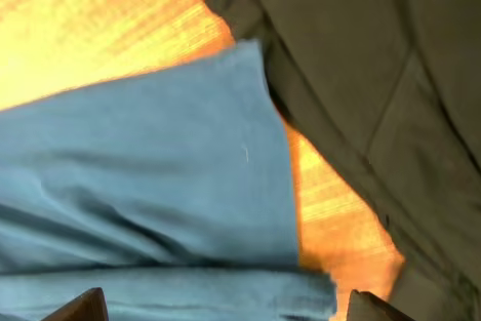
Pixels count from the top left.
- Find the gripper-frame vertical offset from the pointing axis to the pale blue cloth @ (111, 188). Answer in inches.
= 2.1 down
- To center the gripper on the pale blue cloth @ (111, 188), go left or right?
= left
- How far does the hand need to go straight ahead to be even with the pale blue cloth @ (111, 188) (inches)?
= 7.5
